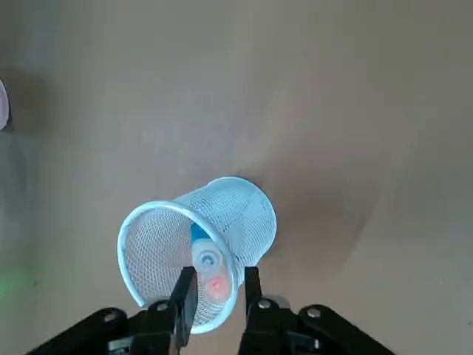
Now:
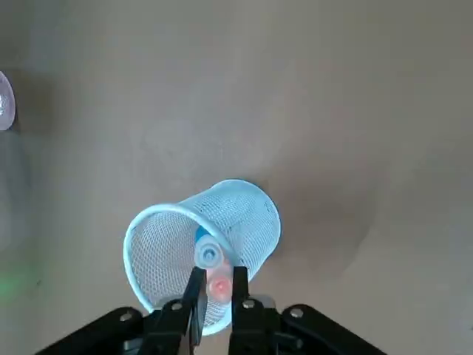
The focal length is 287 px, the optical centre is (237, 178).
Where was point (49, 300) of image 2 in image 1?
[47, 301]
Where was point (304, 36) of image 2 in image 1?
[298, 32]
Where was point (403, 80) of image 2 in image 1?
[396, 75]
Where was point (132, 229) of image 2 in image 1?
[126, 227]
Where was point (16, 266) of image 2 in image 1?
[13, 267]
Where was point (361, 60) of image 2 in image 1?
[355, 55]
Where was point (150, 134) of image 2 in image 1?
[145, 133]
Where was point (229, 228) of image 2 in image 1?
[225, 225]
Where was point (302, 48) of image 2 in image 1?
[296, 44]
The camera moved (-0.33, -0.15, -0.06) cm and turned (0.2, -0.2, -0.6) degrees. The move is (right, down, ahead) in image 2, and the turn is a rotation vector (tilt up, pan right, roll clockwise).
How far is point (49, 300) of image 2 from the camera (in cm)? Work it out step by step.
Match in image 1: (47, 301)
Lens distortion: small
Without the rotation = (47, 301) rotated by (-0.2, 0.2, 0.6) degrees = (47, 300)
Disparity in x = 47 - 49 = -2 px, too small to triangulate
Depth by eye: about 43.2 cm
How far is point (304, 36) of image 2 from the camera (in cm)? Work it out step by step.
Match in image 1: (298, 32)
Lens distortion: small
Without the rotation = (298, 32) rotated by (-0.2, 0.2, 0.6) degrees = (300, 34)
Disparity in x = 300 - 304 = -4 px, too small to triangulate
Depth by eye: about 21.3 cm
